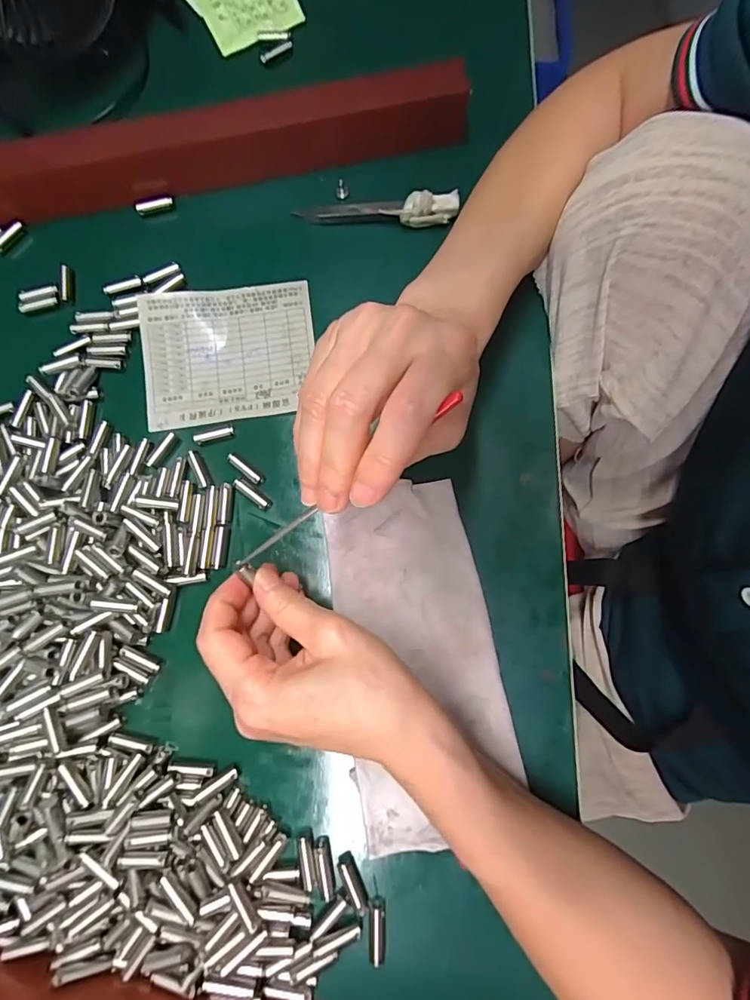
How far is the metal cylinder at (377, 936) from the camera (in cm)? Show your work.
Opposite edges: (377, 896), (377, 968)
Actual size across the line of sight ≈ 3.7 cm
Apparent size = 968 - 896 = 72 px
Focal length ≈ 490 px
Distance = focal length · actual size / apparent size = 490 · 3.7 / 72 = 25.2 cm
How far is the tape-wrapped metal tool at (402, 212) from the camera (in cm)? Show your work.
Opposite edges: (295, 212), (459, 212)
Actual size across the line of sight ≈ 10.6 cm
Apparent size = 459 - 295 = 164 px
Distance = focal length · actual size / apparent size = 490 · 10.6 / 164 = 31.7 cm
